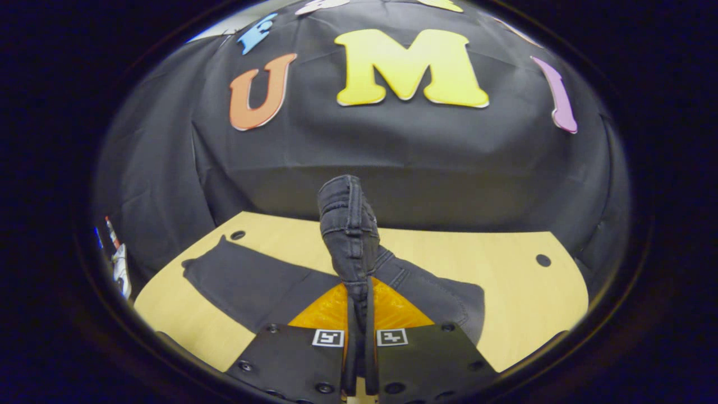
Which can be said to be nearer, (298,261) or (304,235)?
(298,261)

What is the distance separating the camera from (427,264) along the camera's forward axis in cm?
38.0

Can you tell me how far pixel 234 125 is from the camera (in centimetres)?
53.1

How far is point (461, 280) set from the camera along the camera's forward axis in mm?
310

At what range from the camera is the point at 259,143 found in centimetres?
53.1

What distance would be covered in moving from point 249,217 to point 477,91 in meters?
0.900

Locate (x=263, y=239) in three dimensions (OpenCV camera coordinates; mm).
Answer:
(-294, 113, 481)

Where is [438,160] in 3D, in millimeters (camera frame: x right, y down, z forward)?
(199, -132, 416)

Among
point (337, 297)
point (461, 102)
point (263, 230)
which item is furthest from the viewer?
point (263, 230)

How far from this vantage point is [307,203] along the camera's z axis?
0.587 metres

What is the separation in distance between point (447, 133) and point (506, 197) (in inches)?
11.55

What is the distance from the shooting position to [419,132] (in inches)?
15.51

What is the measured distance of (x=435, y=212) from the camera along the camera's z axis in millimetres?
502

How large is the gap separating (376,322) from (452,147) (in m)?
0.449

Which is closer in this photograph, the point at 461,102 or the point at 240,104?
the point at 461,102

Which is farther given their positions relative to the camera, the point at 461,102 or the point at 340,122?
the point at 340,122

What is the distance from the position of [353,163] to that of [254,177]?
1.298ft

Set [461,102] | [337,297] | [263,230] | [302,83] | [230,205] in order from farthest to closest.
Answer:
[230,205] → [263,230] → [302,83] → [461,102] → [337,297]

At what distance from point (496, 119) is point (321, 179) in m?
0.541

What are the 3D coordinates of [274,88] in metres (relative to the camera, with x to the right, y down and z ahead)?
(-0.299, -0.463, 0.441)

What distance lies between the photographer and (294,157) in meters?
0.515

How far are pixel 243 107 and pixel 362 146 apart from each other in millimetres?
536

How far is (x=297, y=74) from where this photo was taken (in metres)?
0.406
